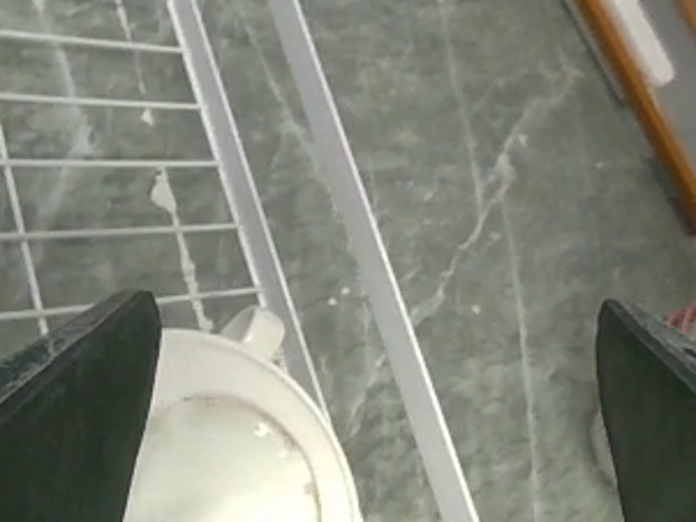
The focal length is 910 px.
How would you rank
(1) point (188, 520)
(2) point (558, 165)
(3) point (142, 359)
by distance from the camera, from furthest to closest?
(2) point (558, 165)
(1) point (188, 520)
(3) point (142, 359)

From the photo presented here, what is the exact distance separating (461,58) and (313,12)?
0.113 metres

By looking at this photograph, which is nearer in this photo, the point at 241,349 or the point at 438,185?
the point at 241,349

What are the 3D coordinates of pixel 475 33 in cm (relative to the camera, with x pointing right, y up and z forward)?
(8.3, 14.9, 58.1)

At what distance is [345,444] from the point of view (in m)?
0.393

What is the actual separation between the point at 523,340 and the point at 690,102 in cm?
33.6

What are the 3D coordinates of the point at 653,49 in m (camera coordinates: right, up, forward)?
(0.223, 0.155, 0.644)

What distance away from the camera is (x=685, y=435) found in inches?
4.10

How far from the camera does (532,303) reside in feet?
1.660

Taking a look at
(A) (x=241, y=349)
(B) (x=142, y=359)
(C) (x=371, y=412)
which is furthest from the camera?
(C) (x=371, y=412)

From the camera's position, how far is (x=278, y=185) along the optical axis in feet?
1.404

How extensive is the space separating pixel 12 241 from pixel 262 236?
3.63 inches

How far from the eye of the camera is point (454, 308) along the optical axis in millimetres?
467

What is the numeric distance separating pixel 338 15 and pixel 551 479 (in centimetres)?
27.6

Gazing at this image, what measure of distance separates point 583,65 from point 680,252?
15.3 centimetres

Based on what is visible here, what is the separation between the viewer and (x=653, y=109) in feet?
2.079

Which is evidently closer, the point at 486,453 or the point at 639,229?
the point at 486,453

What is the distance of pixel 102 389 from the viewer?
0.123 m

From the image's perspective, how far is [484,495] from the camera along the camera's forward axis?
429 mm

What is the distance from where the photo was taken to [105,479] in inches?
4.95

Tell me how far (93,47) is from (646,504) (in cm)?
33.9

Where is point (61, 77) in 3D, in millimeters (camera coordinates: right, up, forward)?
(-120, 77, 380)

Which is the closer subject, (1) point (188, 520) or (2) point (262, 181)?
(1) point (188, 520)
